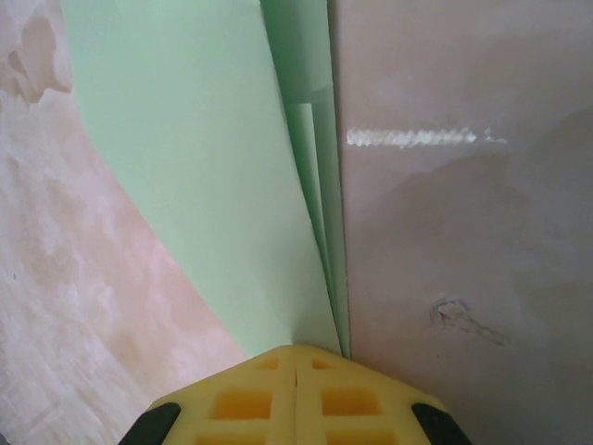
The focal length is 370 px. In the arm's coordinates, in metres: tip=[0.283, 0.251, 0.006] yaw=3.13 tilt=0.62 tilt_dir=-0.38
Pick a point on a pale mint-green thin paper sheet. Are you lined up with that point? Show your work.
Pale mint-green thin paper sheet: at (176, 83)
Spot straight below the gripper: (299, 364)
Gap right in the image ≈ -0.034 m
Gap up in the image ≈ 0.070 m
Image right, in the arm's axes = (cos(yaw), sin(yaw)) = (cos(3.13), sin(3.13)) = (-1.000, 0.012)
Image up, in the arm's axes = (-sin(yaw), cos(yaw)) = (-0.012, -1.000)
Move = gap right · image right + gap up · image up = -0.034 · (-1.000, 0.012) + 0.070 · (-0.012, -1.000) = (0.033, -0.070) m
Target = tip + move = (0.283, 0.251) + (0.033, -0.070) = (0.316, 0.181) m
Distance to move = √(0.033² + (-0.070)²) = 0.077 m
Lined up (within 0.02 m)? 0.077 ≥ 0.02, so no
